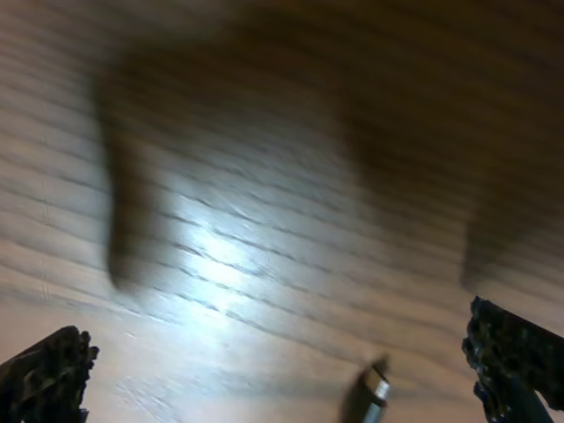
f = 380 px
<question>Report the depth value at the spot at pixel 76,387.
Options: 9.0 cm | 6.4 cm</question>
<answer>9.0 cm</answer>
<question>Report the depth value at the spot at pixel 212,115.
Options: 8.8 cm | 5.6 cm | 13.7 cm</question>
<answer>8.8 cm</answer>
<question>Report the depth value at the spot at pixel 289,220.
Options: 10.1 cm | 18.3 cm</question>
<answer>10.1 cm</answer>
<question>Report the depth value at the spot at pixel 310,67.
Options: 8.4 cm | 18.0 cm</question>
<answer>8.4 cm</answer>
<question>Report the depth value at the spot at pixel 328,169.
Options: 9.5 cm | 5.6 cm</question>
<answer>9.5 cm</answer>
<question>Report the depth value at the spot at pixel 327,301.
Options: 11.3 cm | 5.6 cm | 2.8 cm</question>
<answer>11.3 cm</answer>
